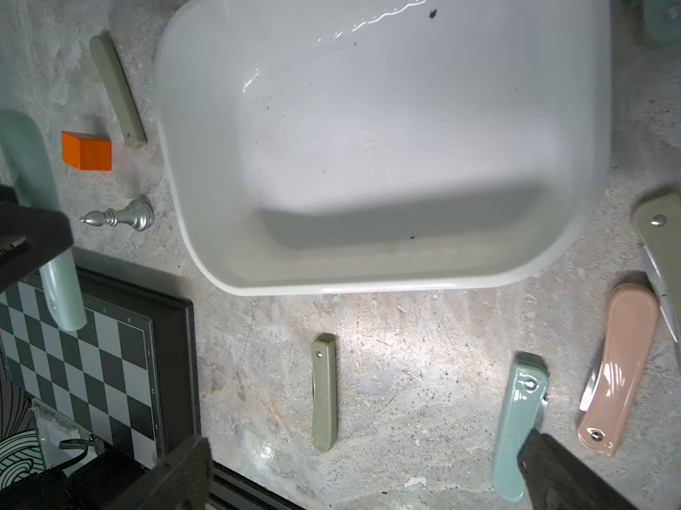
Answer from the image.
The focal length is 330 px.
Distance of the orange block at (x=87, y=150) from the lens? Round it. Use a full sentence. The depth of the orange block at (x=87, y=150) is 12 inches.
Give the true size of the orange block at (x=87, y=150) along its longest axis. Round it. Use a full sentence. The longest side of the orange block at (x=87, y=150) is approximately 2 inches.
